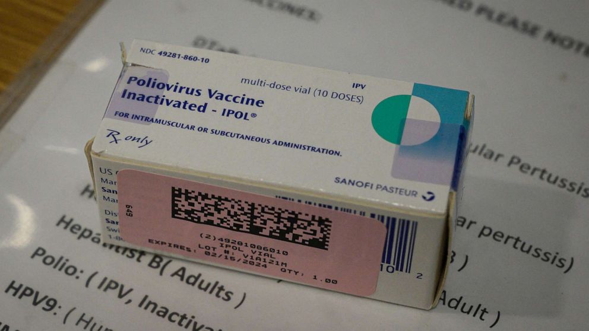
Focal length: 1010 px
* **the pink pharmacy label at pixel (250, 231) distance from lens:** 0.201 meters
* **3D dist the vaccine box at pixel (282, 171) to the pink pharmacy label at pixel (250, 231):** 0.016 meters
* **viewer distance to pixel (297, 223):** 0.197 meters
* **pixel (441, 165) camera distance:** 0.190 meters
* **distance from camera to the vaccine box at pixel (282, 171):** 0.192 meters
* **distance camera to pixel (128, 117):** 0.197 meters
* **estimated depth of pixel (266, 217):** 0.197 meters
